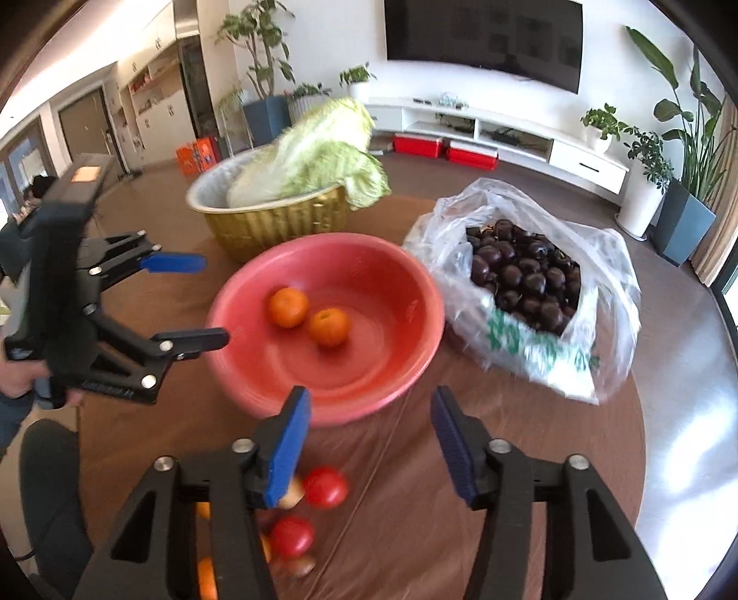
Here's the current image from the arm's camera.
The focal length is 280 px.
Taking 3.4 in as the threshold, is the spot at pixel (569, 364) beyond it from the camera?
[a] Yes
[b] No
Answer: a
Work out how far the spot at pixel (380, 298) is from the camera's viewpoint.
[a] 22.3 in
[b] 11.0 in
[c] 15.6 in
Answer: b
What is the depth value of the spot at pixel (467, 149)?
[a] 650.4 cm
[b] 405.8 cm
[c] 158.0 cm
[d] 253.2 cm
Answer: c
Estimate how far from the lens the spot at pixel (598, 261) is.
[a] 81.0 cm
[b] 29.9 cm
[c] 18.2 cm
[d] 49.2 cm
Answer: c
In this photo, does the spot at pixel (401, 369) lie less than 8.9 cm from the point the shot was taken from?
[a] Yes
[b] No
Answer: b
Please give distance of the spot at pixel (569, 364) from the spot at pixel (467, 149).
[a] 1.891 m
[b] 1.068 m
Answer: a
